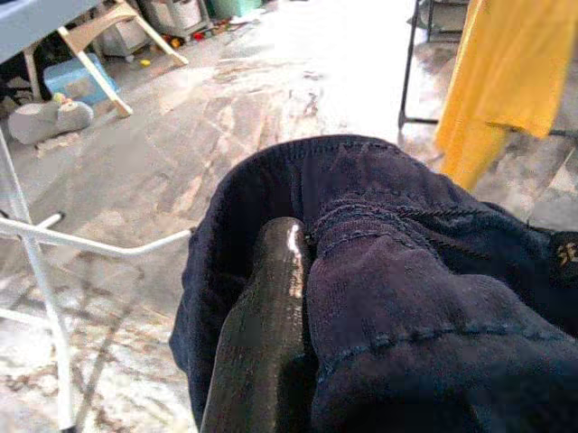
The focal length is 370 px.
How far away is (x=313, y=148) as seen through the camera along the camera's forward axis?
0.12m

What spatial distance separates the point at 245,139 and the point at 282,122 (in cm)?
16.9

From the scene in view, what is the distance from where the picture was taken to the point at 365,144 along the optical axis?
114mm

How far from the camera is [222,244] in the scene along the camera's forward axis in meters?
0.10

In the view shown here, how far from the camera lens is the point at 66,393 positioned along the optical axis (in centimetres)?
78.4

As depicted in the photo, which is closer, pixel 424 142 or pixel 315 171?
pixel 315 171

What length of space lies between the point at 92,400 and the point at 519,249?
0.97 meters

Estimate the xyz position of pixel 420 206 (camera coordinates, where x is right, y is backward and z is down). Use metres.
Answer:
(0.035, -0.101, -0.003)

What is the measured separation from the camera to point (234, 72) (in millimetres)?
1832

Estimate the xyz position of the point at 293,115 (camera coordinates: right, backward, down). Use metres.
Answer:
(0.005, -1.489, -0.406)

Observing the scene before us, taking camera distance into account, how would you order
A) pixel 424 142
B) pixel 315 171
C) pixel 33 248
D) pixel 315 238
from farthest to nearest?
pixel 424 142, pixel 33 248, pixel 315 171, pixel 315 238

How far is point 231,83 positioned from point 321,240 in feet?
5.97

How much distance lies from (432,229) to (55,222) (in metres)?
1.38

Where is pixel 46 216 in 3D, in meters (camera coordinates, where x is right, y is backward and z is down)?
(-0.854, -1.262, 0.005)

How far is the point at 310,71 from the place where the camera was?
68.32 inches

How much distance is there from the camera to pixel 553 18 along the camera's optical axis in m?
0.61

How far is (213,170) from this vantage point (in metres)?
1.31

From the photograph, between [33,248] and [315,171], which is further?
[33,248]

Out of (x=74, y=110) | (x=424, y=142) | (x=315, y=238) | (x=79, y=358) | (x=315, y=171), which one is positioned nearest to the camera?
(x=315, y=238)

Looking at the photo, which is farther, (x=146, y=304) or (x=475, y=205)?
(x=146, y=304)

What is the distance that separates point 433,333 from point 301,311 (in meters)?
0.02

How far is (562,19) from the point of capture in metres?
0.60

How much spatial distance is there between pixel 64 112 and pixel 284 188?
1.83 meters
